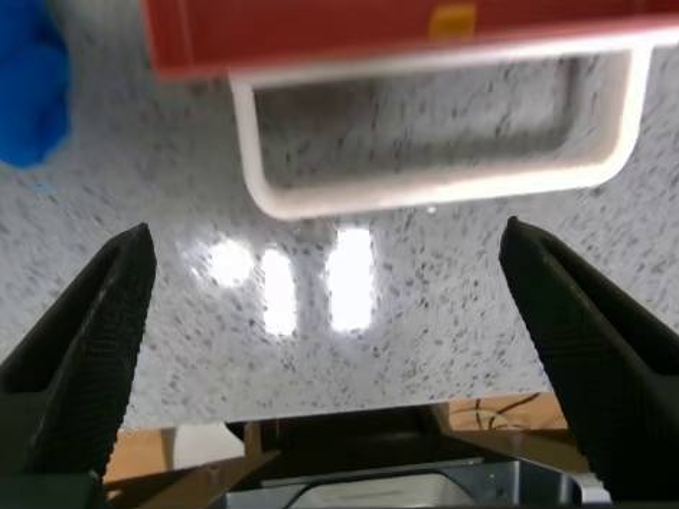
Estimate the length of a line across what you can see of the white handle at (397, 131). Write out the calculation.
Actual size ≈ 14.9 cm
Endpoints: (241, 149), (642, 105)
Apparent size = √((642 − 241)² + (149 − 105)²) = 403 px
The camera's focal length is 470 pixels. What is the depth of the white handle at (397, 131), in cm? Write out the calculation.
Distance = focal length × actual size ÷ apparent size = 470 × 14.9 ÷ 403 = 17.4 cm
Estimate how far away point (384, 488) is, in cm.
31.3
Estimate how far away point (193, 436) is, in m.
0.89
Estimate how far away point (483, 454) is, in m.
0.33
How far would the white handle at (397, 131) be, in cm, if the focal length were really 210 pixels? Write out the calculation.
Distance = focal length × actual size ÷ apparent size = 210 × 14.9 ÷ 403 = 7.8 cm
